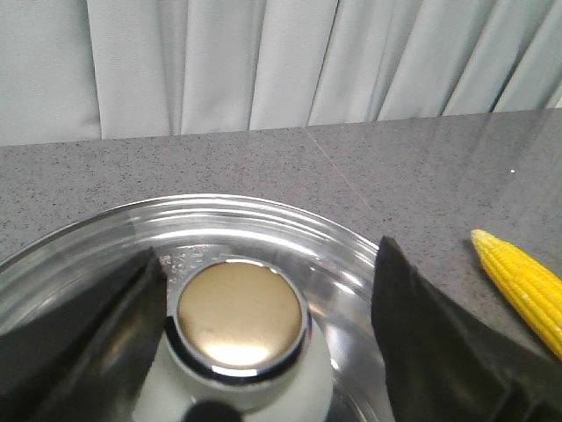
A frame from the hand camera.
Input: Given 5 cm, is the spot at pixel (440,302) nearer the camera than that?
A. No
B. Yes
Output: A. No
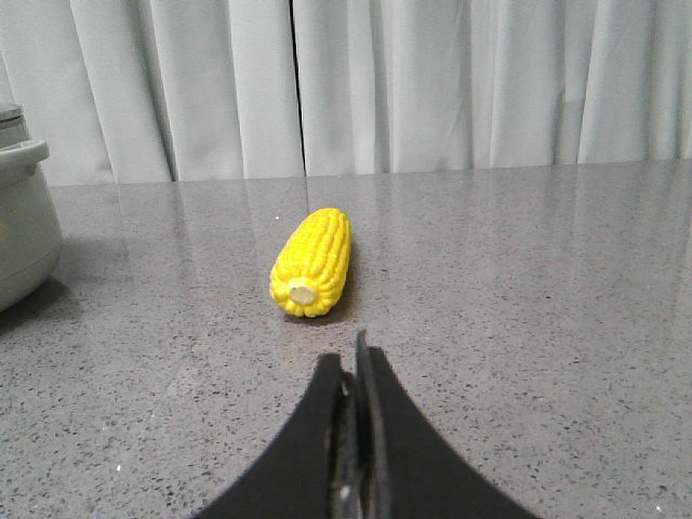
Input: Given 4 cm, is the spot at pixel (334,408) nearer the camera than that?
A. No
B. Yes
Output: A. No
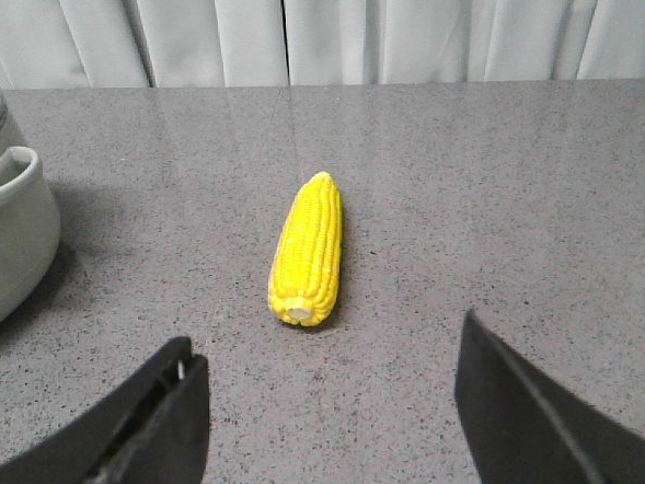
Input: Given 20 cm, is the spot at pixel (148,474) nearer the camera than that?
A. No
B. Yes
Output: B. Yes
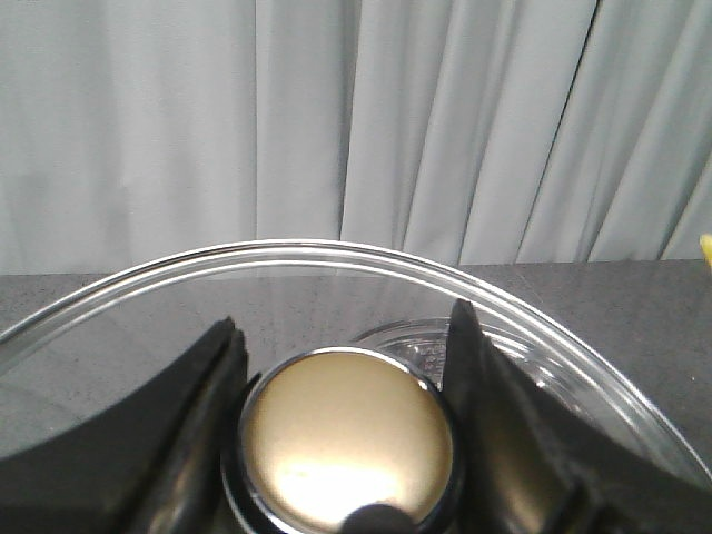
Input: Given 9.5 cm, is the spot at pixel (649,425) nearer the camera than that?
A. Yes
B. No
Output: B. No
